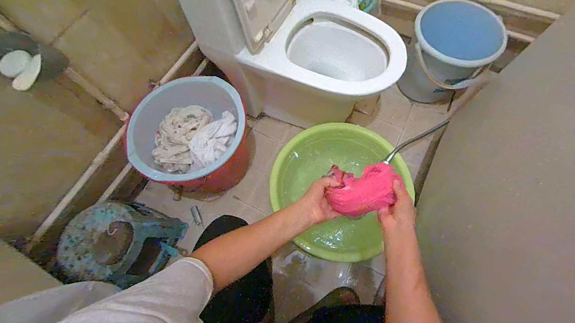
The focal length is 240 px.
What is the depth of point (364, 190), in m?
0.514
